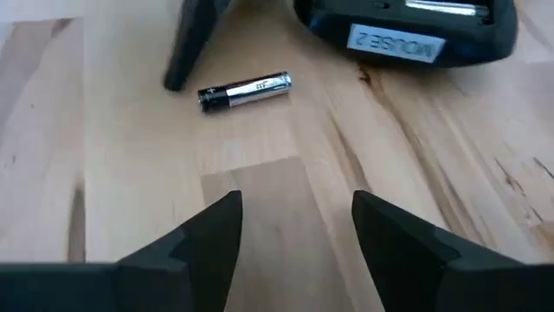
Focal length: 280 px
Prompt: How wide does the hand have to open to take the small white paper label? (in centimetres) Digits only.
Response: 1.1

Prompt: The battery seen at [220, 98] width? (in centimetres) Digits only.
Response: 1.0

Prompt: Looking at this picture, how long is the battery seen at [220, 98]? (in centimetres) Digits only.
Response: 4.6

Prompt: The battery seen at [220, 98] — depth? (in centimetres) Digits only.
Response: 13.3

